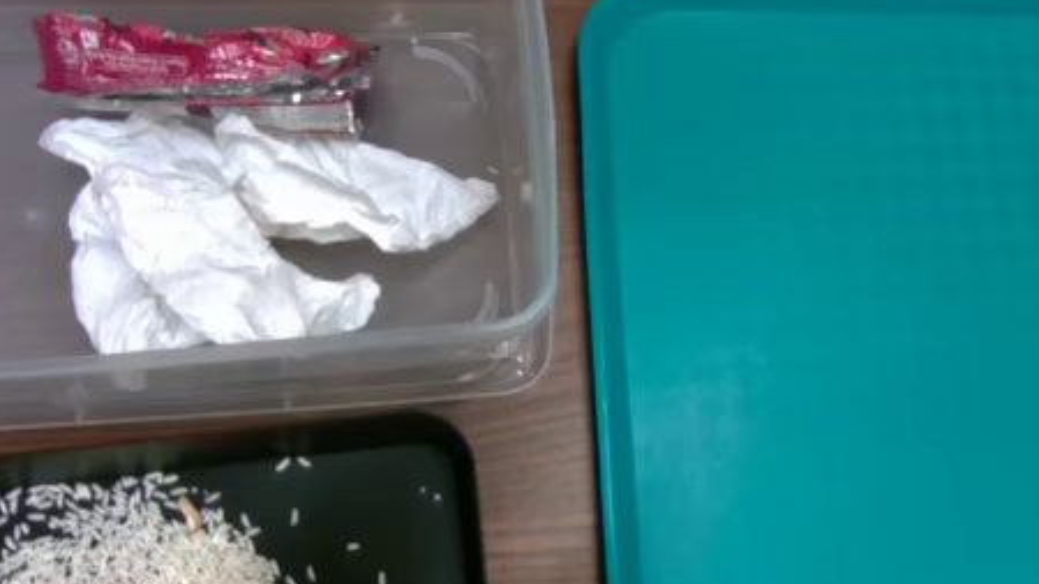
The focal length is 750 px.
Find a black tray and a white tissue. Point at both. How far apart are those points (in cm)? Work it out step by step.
Black tray: at (384, 495), depth ≈ 32.3 cm
White tissue: at (331, 190), depth ≈ 29.8 cm
Offset across the image ≈ 12.6 cm
Depth offset = 32.3 − 29.8 = 2.5 cm
Total distance = √(offset across the image² + depth offset²) = √(12.6² + 2.5²) = 12.8 cm
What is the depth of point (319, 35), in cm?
31.9
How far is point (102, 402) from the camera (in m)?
0.308
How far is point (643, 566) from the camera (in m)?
0.331
